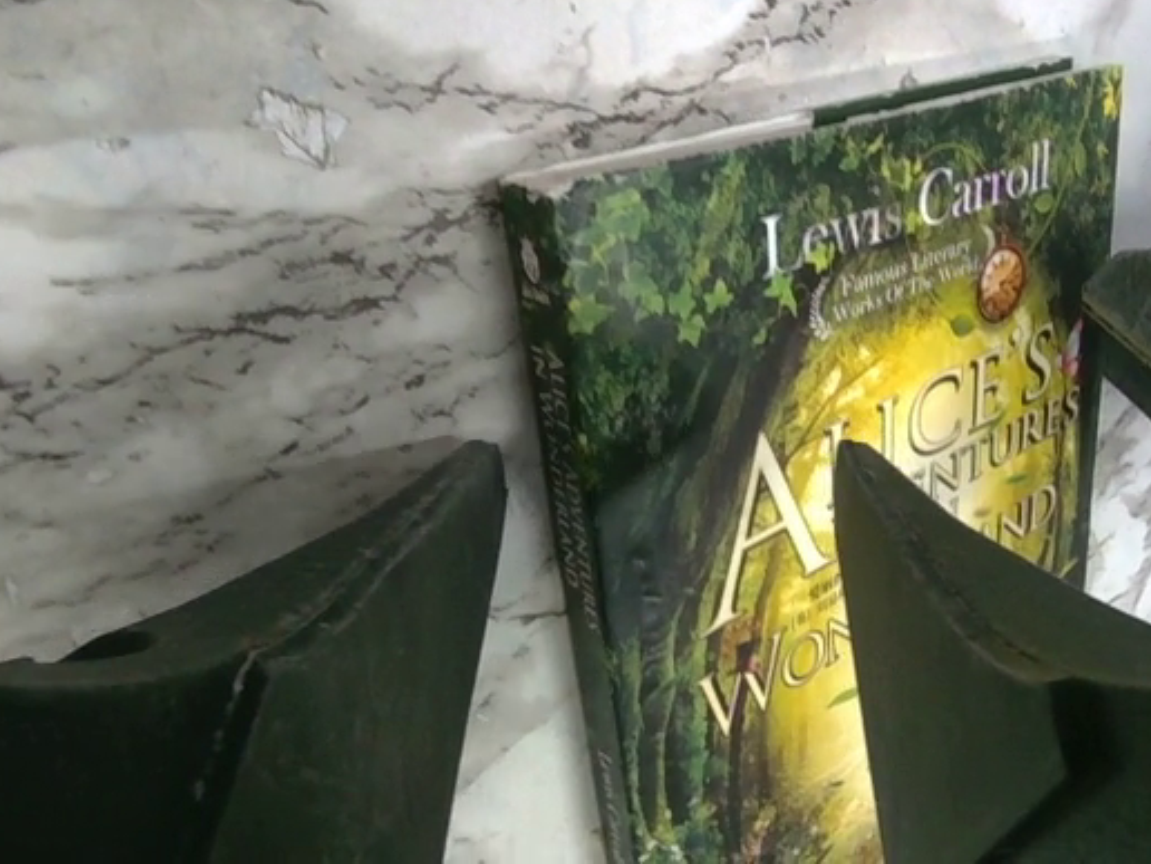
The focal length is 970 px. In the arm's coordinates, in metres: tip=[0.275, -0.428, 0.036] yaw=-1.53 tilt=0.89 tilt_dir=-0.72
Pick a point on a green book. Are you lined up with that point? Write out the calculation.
Green book: pixel (801, 277)
Going straight down, the gripper lands at: (633, 447)
Offset right in the image: about 0.036 m
Offset up in the image: about 0.023 m
Image right, in the arm's axes = (cos(yaw), sin(yaw)) = (cos(-1.53), sin(-1.53)) = (0.041, -0.999)
Image up, in the arm's axes = (-sin(yaw), cos(yaw)) = (0.999, 0.041)
Move = offset right * image right + offset up * image up = 0.036 * (0.041, -0.999) + 0.023 * (0.999, 0.041) = (0.024, -0.035) m
Target = tip + move = (0.275, -0.428) + (0.024, -0.035) = (0.299, -0.463) m
Length of the move = sqrt(0.024^2 + (-0.035)^2) = 0.042 m
Lined up (within 0.02 m)? 0.042 >= 0.02, so no
